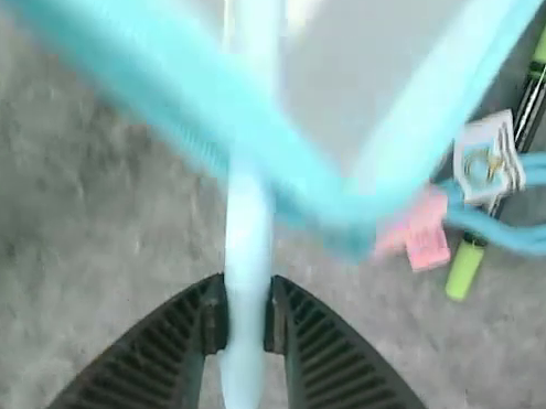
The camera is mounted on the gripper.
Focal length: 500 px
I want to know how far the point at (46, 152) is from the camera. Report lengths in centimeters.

It's about 20.7 cm away.

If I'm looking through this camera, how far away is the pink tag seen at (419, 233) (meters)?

Looks like 0.202 m.

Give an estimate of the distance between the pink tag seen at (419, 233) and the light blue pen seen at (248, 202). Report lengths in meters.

I get 0.108 m.

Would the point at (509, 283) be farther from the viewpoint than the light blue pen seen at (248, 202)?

Yes.

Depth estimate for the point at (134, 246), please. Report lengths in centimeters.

About 21.8 cm from the camera.

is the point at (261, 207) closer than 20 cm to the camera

Yes.

